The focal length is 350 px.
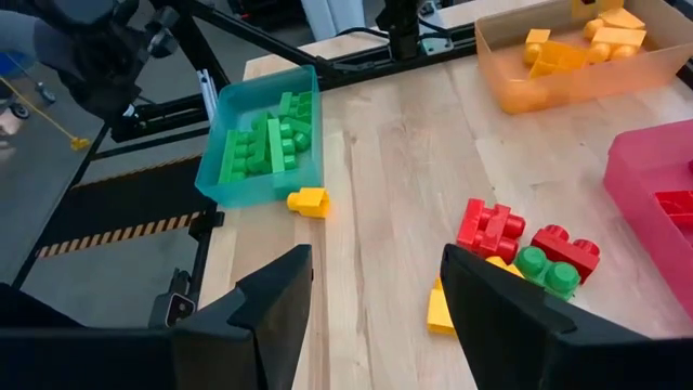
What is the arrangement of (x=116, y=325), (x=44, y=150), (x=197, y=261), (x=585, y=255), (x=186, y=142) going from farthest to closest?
1. (x=44, y=150)
2. (x=186, y=142)
3. (x=116, y=325)
4. (x=197, y=261)
5. (x=585, y=255)

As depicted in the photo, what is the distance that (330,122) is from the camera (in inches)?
24.75

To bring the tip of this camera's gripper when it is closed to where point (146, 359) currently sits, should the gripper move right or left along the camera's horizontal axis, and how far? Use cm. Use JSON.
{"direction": "left", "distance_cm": 3.1}

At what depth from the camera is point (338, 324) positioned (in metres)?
0.414

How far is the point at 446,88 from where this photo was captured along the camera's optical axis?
60.7 cm

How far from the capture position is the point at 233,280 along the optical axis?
48.6cm

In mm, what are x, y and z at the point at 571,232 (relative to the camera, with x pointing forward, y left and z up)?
(409, -263, -41)

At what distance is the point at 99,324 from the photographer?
1.519 metres

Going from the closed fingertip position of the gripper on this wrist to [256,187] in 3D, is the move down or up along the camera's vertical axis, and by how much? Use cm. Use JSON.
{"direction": "up", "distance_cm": 3.3}

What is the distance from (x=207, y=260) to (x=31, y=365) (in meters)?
0.520

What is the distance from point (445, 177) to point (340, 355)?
0.276 metres

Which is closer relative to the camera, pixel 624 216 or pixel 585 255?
pixel 585 255

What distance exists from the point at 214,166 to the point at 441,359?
431 millimetres

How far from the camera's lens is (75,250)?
1834 mm

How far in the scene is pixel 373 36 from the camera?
0.751 meters

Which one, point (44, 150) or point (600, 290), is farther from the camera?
point (44, 150)

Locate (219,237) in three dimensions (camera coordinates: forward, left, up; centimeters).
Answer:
(53.7, 19.8, -6.2)

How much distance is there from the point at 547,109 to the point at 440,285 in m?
0.331

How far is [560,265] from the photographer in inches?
13.99

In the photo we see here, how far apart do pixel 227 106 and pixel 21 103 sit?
3.480m

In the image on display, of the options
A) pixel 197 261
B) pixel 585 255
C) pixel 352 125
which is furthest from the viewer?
pixel 352 125

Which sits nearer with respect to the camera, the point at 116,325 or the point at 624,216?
the point at 624,216

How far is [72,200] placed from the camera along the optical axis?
2.107 m

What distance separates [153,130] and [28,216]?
6.875 ft

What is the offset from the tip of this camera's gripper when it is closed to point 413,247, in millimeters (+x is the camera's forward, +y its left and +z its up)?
(340, -73, -45)

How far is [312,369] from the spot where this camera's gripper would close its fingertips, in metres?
0.336

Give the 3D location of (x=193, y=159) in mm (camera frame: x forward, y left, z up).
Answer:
(2034, 901, 220)
